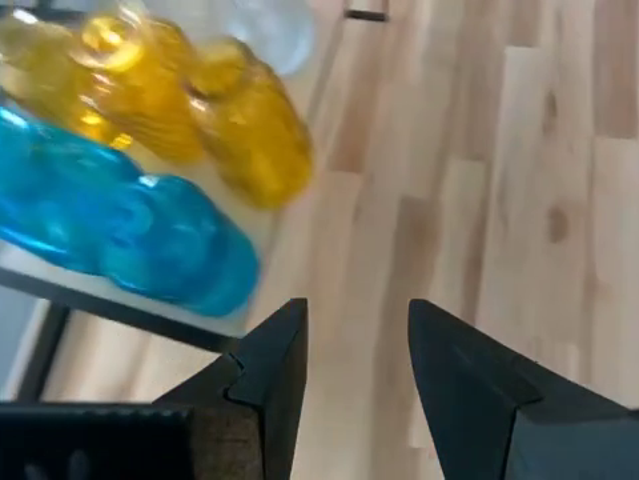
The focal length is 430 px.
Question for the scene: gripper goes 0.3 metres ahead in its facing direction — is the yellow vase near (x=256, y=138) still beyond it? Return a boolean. False
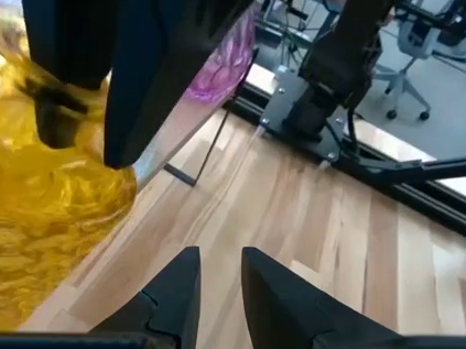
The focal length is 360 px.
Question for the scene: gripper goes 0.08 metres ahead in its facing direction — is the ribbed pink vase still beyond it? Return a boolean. True
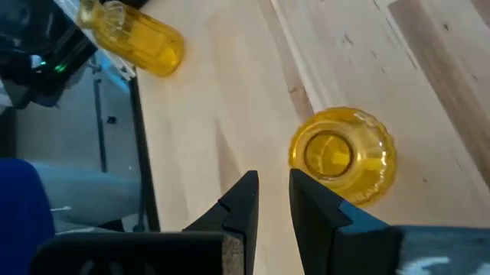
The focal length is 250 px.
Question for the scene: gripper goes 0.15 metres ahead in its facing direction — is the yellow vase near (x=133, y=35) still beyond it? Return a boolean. True
